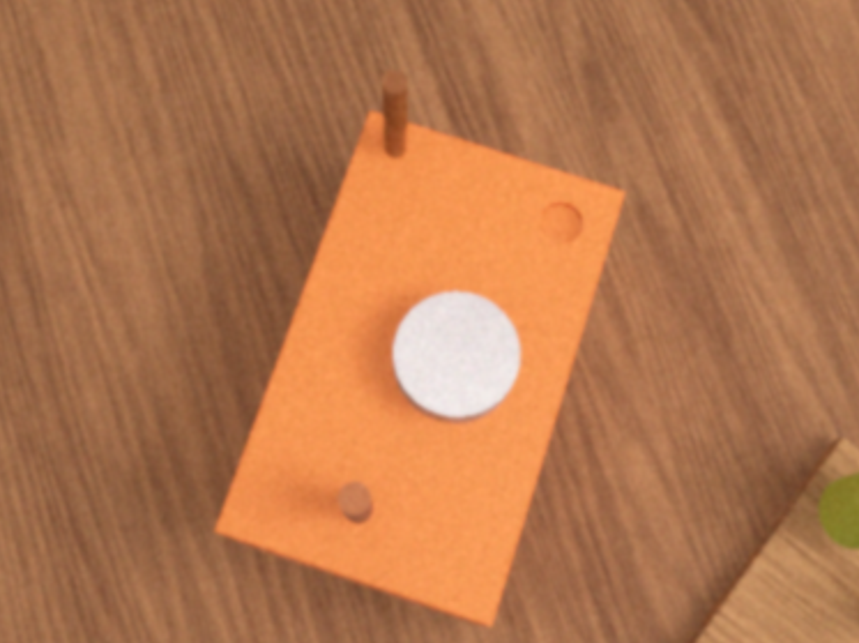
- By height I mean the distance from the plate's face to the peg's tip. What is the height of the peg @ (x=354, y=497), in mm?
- 34 millimetres
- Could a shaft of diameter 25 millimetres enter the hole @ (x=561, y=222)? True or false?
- false
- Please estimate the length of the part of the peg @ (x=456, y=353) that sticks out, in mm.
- 15 millimetres
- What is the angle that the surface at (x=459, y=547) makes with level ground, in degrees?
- 0°
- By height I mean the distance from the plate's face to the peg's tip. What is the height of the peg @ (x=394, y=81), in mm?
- 51 millimetres
